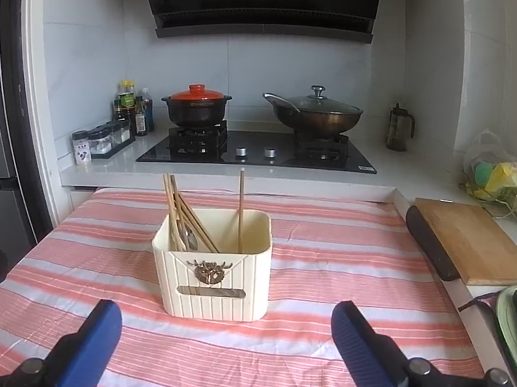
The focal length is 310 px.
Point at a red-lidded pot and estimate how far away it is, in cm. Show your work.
Pixel: (198, 107)
Edges: (169, 117), (227, 95)
Size in the image = √((227 - 169)² + (117 - 95)²) = 62 px
True size ≈ 21.7 cm
Depth = focal length × true size / size in the image = 310 × 21.7 / 62 = 108.5 cm
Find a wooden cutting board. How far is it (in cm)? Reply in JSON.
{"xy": [484, 256], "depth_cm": 42.5}
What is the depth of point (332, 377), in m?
0.346
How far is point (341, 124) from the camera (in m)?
0.910
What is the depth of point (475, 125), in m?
0.692
